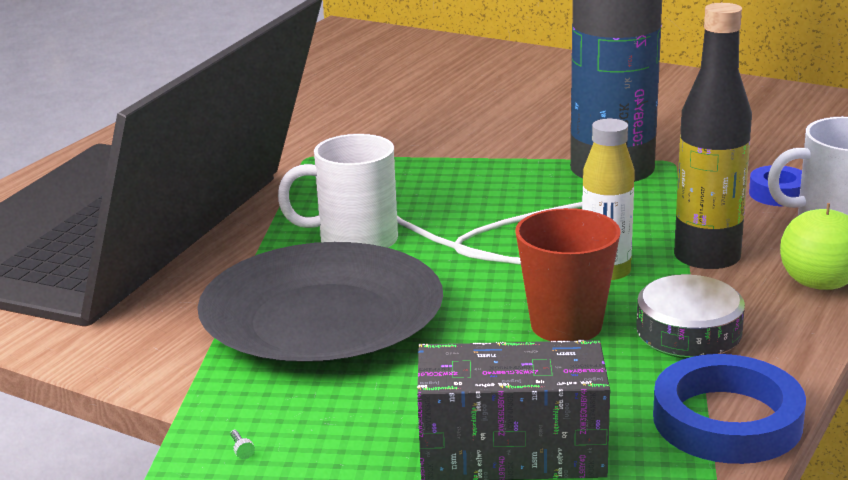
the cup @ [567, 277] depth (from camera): 3.5 feet
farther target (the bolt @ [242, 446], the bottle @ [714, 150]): the bottle
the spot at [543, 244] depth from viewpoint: 3.7 feet
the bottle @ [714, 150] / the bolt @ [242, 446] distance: 1.6 feet
